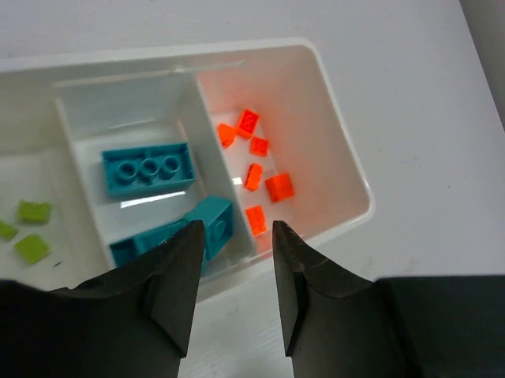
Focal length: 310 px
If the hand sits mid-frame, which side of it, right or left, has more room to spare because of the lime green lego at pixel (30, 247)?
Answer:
right
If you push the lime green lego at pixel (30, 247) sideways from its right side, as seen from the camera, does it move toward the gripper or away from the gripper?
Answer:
away from the gripper
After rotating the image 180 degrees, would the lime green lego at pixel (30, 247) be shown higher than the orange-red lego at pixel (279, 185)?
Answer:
yes
